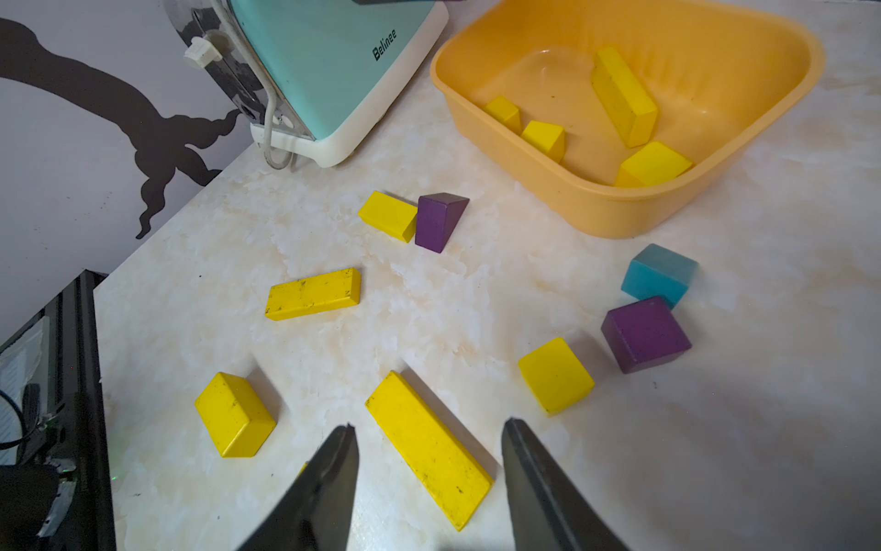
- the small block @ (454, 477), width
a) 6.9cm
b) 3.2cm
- b
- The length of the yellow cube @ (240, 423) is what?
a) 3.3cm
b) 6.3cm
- b
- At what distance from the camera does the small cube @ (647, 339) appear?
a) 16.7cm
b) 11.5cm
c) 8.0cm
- a
